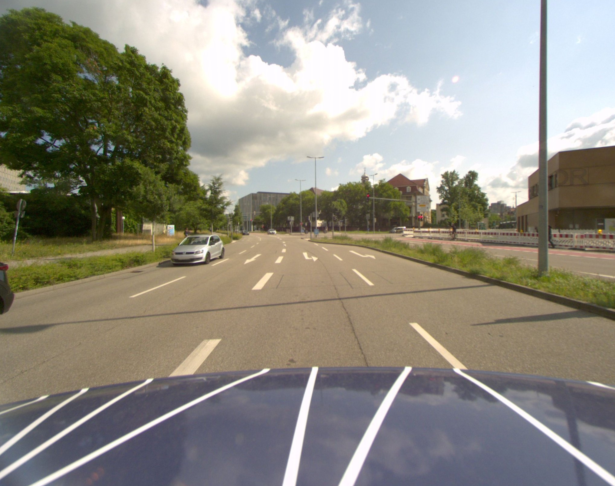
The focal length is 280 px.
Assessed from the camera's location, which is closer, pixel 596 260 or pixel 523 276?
pixel 523 276

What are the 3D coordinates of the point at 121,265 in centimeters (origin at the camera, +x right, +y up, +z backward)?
(-781, -94, -1187)

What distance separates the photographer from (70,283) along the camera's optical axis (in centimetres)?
916

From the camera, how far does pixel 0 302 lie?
4713 millimetres

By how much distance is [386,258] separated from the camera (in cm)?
1411

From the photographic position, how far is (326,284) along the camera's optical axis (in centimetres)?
823

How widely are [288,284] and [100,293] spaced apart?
17.9 ft

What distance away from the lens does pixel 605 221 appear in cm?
2130

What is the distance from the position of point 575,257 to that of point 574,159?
44.1 feet

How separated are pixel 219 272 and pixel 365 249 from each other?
1126 centimetres

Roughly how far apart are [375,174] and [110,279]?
51955 millimetres

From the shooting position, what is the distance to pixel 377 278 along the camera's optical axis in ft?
29.1

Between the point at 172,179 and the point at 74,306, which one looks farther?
the point at 172,179

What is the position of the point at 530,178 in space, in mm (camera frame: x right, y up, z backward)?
(27349, 7825, -32615)

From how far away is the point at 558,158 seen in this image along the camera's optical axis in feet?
73.0

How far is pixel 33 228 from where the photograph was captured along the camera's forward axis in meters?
27.5

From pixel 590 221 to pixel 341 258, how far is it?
25.1 m

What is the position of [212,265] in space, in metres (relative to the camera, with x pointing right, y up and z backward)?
(-4.73, -1.09, -14.02)

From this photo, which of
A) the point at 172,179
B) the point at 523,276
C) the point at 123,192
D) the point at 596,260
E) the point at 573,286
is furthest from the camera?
the point at 172,179

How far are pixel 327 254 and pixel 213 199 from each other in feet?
48.4

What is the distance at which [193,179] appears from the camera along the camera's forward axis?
92.7ft

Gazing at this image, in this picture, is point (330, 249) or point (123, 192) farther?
point (123, 192)

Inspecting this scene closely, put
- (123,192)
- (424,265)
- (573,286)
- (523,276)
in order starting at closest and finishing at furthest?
1. (573,286)
2. (523,276)
3. (424,265)
4. (123,192)
